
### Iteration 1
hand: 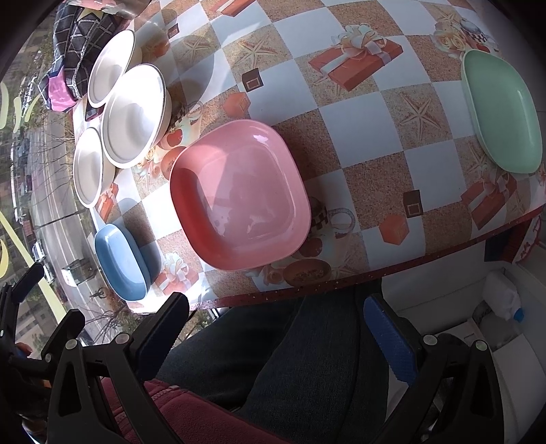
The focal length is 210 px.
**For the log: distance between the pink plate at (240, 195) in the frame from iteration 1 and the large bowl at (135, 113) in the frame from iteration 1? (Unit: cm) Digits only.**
21.7


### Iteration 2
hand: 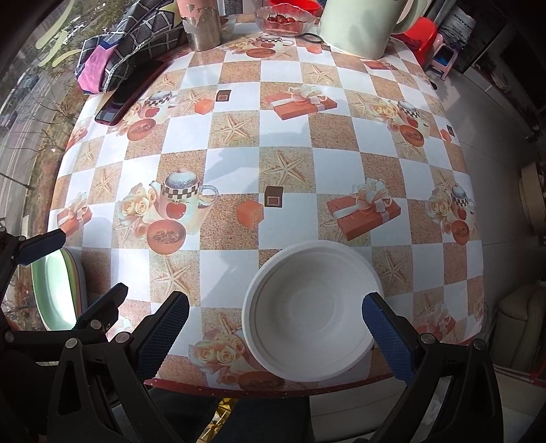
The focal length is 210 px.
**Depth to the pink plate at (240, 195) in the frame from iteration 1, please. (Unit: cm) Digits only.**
22.3

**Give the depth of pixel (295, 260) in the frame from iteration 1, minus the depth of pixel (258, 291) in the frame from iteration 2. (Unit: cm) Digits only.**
6.1

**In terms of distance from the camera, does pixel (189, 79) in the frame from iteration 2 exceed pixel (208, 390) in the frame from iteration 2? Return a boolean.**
True

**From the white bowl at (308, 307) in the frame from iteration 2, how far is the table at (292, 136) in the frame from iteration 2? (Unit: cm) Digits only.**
20.0

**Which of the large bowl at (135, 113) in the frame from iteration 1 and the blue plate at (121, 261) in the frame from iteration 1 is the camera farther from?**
blue plate

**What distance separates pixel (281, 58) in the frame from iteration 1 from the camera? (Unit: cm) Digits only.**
16.7

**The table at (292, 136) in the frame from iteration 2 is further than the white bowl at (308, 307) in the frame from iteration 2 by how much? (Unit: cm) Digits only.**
3.3

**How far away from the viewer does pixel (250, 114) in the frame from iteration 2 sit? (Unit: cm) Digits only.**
24.3

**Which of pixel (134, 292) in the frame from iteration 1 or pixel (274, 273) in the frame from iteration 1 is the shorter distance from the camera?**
pixel (274, 273) in the frame from iteration 1

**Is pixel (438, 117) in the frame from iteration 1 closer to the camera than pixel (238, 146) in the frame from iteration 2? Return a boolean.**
True

